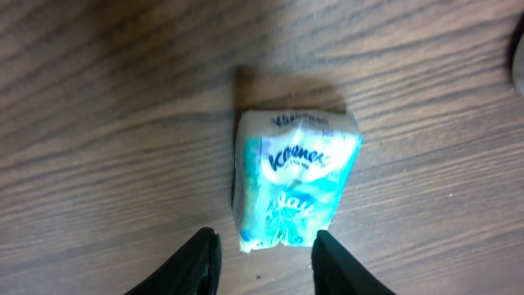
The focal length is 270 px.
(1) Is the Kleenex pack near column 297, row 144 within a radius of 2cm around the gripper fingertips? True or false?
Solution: false
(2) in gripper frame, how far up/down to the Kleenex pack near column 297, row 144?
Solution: 2.7cm up
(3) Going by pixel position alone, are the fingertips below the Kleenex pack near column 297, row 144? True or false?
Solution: true
